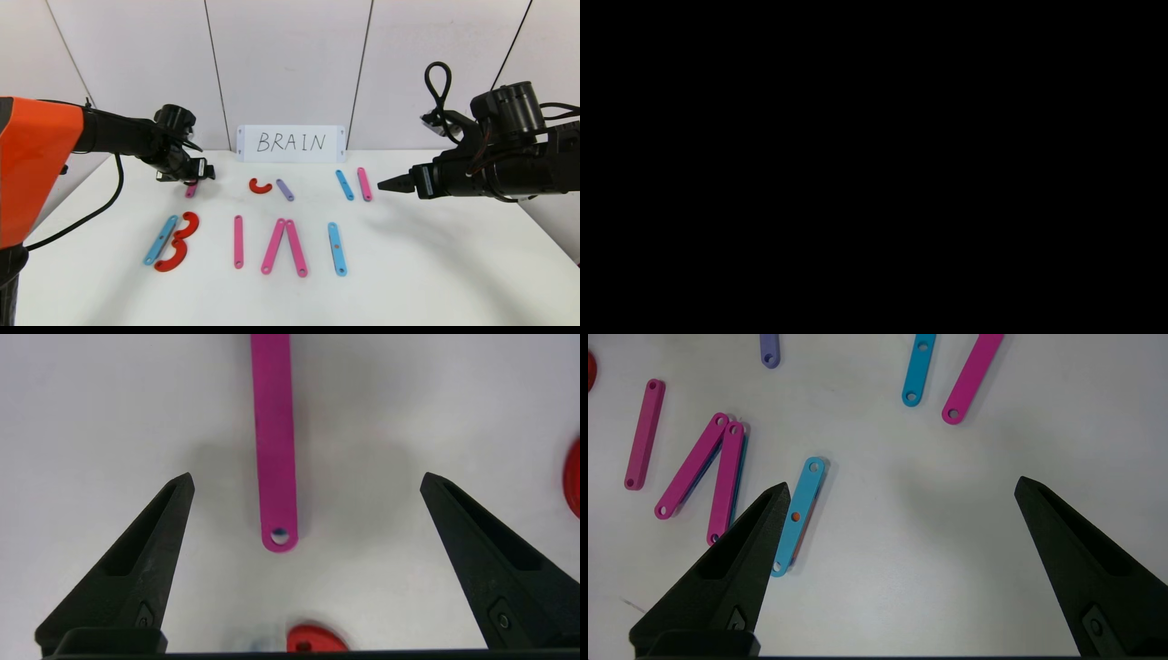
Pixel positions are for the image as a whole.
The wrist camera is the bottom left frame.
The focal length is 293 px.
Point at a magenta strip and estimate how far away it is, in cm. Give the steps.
Position in the image: (274, 443)
Edge pixels: (256, 443), (294, 442)
Span in the image = √((294 - 256)² + (443 - 442)²) = 38 px
Physical span ≈ 2.0 cm
Depth = focal length × physical span / span in the image = 293 × 2.0 / 38 = 15.4 cm
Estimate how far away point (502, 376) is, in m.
0.160
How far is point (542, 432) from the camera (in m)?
0.162
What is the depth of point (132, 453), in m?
0.167
